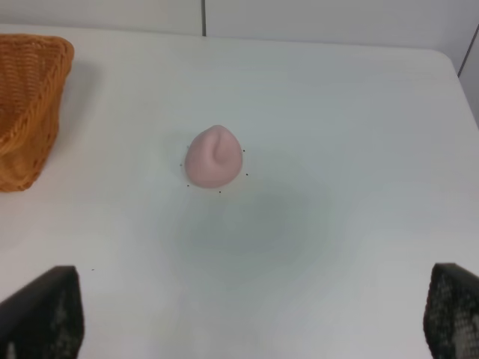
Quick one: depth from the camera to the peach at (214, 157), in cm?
46.9cm
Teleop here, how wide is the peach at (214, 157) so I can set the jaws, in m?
0.066m
